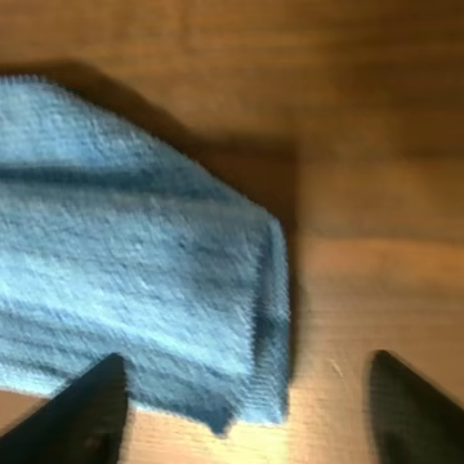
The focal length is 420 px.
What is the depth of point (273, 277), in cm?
12.9
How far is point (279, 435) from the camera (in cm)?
17.0
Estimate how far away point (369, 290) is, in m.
0.148
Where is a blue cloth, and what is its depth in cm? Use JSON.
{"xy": [47, 246], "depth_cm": 13.8}
